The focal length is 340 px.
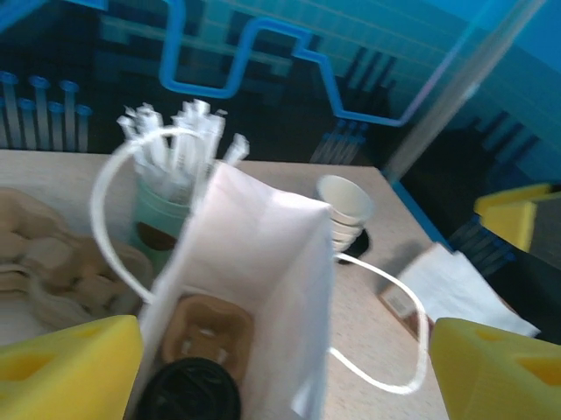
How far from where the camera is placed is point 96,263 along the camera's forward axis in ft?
1.313

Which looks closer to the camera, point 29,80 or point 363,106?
point 29,80

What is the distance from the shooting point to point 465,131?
82.2 centimetres

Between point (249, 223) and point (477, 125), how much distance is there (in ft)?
2.322

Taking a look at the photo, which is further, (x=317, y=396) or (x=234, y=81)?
(x=234, y=81)

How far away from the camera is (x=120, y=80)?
52.9 cm

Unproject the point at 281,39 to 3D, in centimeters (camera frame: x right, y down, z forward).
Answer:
(0.2, -29.2, 58.3)

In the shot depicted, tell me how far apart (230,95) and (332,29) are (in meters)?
0.216

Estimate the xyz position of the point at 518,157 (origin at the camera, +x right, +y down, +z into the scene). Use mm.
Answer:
(512, -113, 727)

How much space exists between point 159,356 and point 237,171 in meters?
0.245

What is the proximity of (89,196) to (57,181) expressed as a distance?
2.13 inches

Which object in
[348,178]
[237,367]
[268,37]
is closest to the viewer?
[237,367]

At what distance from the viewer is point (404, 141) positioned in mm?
931

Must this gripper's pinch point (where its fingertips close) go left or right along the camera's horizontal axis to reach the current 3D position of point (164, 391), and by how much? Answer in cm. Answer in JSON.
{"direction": "left", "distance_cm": 9.9}

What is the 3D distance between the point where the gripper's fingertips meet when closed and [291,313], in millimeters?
239

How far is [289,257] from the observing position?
0.368m

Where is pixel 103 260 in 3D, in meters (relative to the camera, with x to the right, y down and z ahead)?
(-0.208, 0.060, 0.399)

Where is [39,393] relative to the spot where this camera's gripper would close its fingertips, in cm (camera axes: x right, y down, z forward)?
(-4.2, -0.3, -3.6)

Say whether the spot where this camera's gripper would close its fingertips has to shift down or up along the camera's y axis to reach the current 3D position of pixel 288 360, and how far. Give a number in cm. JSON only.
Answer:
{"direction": "down", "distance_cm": 9.3}

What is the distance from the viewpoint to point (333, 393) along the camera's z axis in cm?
47.3

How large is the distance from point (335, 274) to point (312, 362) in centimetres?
41.3

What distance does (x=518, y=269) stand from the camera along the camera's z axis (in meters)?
0.729

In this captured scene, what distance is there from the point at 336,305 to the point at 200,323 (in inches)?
9.42

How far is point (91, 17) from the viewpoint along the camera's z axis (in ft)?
1.493

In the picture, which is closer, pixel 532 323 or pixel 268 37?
pixel 268 37

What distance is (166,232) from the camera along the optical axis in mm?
419

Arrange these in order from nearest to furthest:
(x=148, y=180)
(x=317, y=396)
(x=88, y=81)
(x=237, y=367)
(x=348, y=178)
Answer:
(x=317, y=396) → (x=148, y=180) → (x=237, y=367) → (x=88, y=81) → (x=348, y=178)
